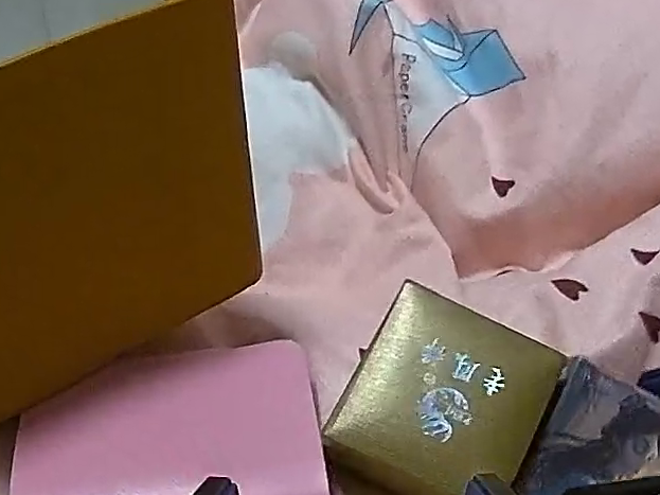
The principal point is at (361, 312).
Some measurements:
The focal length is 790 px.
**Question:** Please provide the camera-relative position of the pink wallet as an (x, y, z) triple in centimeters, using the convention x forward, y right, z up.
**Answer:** [24.9, -7.8, -4.6]

